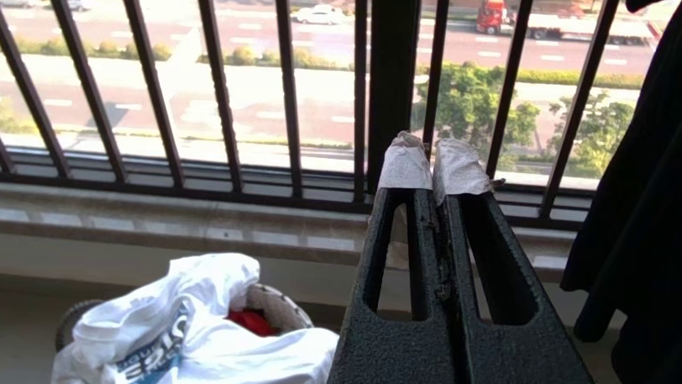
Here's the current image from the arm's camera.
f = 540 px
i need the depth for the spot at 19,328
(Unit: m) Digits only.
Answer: 1.361
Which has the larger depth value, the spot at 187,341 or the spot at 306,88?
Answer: spot at 306,88
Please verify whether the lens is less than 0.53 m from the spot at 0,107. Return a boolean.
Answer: False
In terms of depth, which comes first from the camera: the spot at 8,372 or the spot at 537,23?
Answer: spot at 537,23
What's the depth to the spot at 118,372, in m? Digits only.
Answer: 0.872
